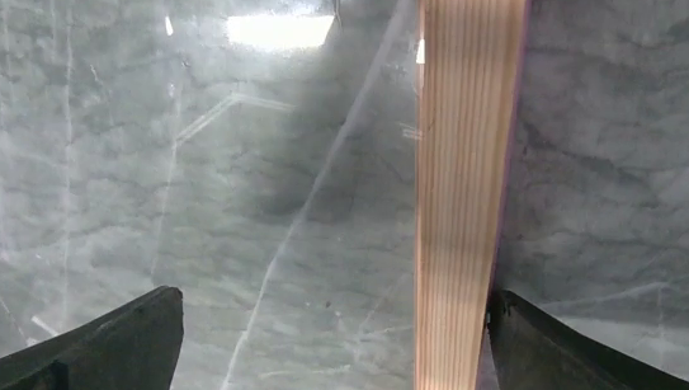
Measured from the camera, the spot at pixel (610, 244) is 126 millimetres away.
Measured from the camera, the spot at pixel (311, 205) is 152 millimetres away.
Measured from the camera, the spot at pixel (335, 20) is 118 millimetres away.
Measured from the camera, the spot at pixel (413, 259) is 151 millimetres away.
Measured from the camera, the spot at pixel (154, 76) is 144 millimetres away.
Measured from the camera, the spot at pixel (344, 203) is 147 millimetres away.
